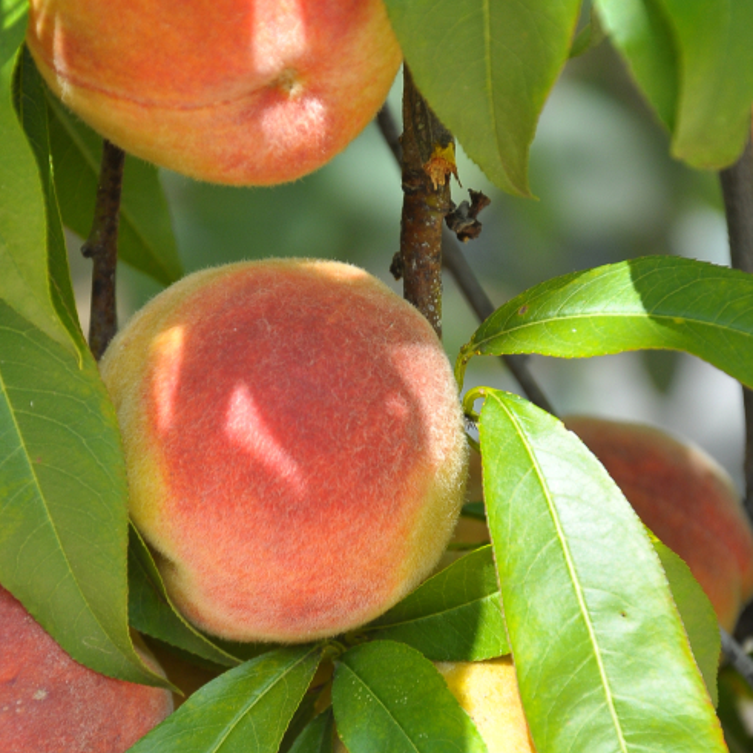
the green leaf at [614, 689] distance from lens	34.0 cm
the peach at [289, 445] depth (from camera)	36.1 cm
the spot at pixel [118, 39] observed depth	35.1 cm
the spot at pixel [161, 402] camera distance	37.0 cm
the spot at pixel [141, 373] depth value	37.6 cm
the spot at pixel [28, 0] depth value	34.9 cm
